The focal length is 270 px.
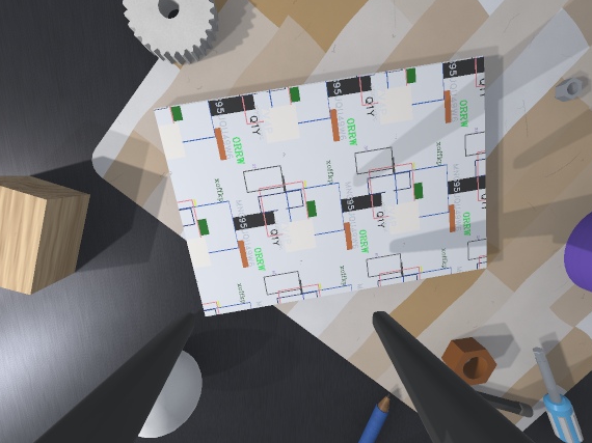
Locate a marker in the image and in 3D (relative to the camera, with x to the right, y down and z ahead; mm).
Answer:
(368, 438), at (64, 192, 237)

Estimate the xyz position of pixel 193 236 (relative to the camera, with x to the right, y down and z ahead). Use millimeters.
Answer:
(-74, 11, 194)

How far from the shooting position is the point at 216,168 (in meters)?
0.19

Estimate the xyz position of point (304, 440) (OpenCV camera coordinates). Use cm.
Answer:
(0.8, 20.2, 24.6)

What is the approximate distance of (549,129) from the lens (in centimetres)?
21.0

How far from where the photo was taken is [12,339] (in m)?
0.21

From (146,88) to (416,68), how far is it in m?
0.18

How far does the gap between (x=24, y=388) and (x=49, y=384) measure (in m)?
0.02

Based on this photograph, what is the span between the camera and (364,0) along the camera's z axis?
18.6cm

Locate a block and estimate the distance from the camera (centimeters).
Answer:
(21,231), 15.9 centimeters

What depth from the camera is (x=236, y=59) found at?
18.6cm

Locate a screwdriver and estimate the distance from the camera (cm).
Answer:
[558, 405], 23.9 cm

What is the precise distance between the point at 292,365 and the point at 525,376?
213mm

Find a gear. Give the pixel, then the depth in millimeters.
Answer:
(180, 30), 167 millimeters

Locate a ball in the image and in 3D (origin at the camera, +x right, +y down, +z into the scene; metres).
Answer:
(175, 398), at (-0.080, 0.118, 0.175)

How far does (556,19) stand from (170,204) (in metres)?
0.30

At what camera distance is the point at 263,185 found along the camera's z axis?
19.1 cm

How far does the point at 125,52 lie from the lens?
0.18 meters

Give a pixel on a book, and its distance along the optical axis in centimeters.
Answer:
(331, 184), 19.5 centimeters

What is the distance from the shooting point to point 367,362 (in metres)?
0.23
